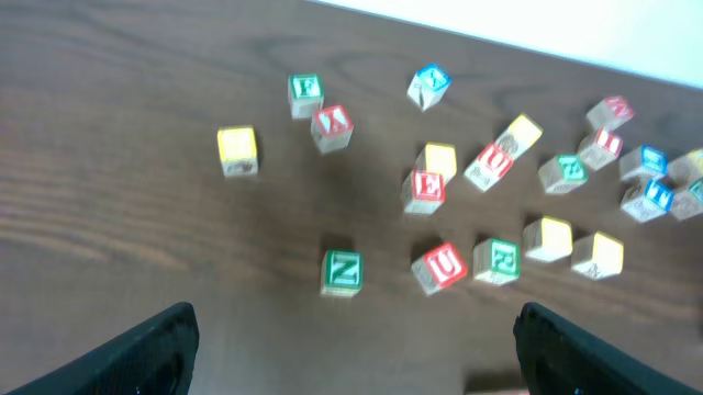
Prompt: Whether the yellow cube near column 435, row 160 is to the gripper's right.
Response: yes

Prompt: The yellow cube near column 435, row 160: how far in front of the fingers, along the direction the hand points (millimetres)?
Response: 248 mm

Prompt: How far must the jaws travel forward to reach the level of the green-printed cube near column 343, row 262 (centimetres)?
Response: 15.8 cm

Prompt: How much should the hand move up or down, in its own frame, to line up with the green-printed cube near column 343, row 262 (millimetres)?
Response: 96 mm down

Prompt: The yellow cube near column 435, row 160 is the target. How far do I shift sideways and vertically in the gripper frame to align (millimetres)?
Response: 77 mm right and 44 mm down

